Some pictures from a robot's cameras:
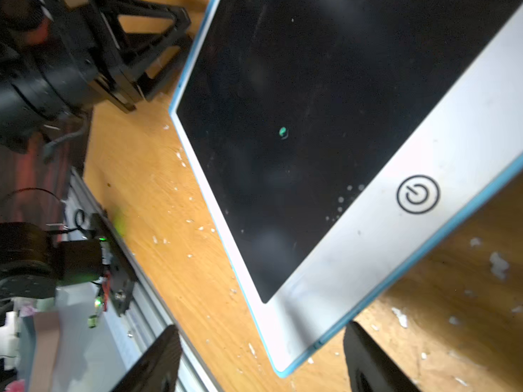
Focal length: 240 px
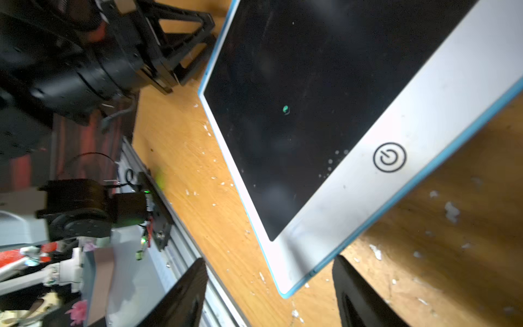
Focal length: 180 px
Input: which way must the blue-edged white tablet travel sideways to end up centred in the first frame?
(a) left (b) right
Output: (a)
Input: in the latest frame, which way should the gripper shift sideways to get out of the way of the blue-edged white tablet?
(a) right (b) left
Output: (b)
